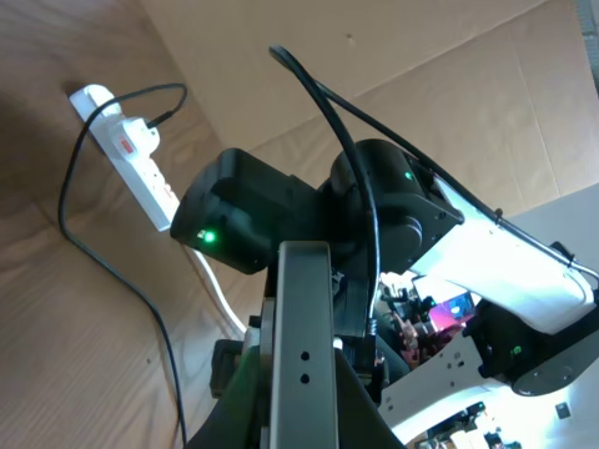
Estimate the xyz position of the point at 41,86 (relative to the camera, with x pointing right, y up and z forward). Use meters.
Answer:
(-0.299, 0.160, 0.472)

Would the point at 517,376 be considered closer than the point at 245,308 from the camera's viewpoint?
Yes

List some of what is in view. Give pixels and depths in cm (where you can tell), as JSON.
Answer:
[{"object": "cable", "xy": [106, 261]}, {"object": "white strip", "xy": [136, 156], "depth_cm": 52.0}]

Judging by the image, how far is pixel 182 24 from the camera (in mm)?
868

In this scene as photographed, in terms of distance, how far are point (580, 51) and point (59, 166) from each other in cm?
93.3

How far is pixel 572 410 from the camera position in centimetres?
397.0

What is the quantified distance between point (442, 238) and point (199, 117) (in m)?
0.752

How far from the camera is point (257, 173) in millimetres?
256

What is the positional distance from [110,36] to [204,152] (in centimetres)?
26.1

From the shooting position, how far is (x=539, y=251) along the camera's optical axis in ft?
1.012

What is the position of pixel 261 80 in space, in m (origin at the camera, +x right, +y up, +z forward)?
(-0.083, 0.317, 0.892)

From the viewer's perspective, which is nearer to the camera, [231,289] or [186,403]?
[186,403]

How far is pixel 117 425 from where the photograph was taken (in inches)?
14.78

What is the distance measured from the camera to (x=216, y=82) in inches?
35.75

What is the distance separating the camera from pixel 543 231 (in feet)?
11.645

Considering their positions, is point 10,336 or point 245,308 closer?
point 10,336

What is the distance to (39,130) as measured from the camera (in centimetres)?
43.9

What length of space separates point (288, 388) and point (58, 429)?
343mm
